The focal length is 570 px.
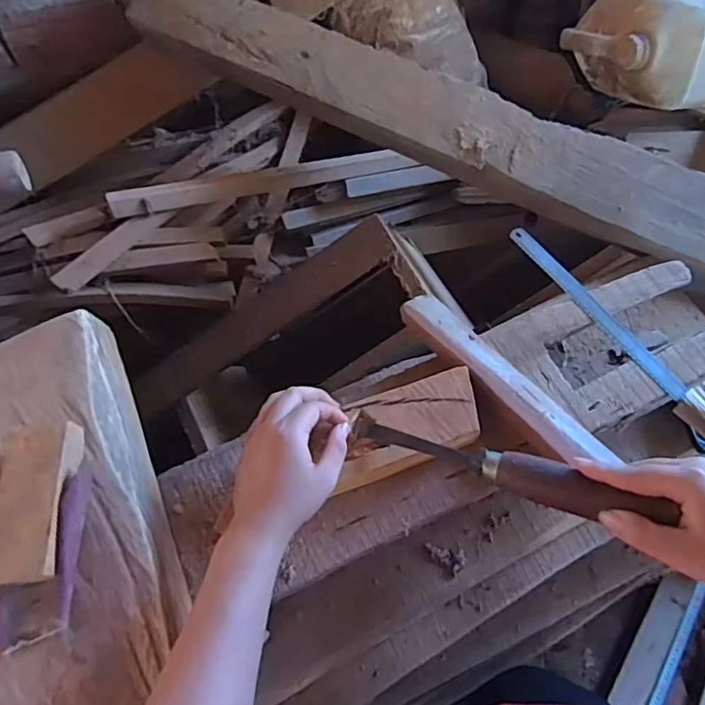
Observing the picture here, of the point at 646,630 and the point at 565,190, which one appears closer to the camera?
the point at 565,190

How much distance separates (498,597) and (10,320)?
75.4 cm

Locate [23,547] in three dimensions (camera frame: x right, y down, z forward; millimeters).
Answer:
(-221, 132, 441)

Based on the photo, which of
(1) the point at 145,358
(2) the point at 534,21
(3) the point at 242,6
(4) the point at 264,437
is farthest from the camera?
(2) the point at 534,21

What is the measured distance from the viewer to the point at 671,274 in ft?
1.917

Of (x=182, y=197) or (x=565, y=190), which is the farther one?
(x=182, y=197)

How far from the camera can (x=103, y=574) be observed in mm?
461

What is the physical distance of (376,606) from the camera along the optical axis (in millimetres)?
590

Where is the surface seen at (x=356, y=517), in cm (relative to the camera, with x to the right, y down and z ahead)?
(0.8, 14.4, 52.1)

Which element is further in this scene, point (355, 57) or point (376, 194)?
point (376, 194)

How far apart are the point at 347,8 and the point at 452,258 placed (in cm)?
51.9

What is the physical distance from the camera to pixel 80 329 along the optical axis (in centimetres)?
53.7

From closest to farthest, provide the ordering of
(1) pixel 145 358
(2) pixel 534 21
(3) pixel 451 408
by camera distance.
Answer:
1. (3) pixel 451 408
2. (1) pixel 145 358
3. (2) pixel 534 21

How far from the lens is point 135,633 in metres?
0.441

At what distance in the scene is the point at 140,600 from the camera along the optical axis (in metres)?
0.450

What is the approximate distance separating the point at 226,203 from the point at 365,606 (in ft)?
2.208

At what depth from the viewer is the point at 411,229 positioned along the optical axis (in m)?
1.002

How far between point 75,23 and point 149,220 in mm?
346

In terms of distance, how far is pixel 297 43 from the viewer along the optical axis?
0.771 meters

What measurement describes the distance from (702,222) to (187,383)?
748 millimetres

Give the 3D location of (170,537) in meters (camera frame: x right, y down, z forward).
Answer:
(-0.150, 0.155, 0.525)

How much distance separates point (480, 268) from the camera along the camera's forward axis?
3.885 ft

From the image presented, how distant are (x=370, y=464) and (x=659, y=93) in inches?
30.65
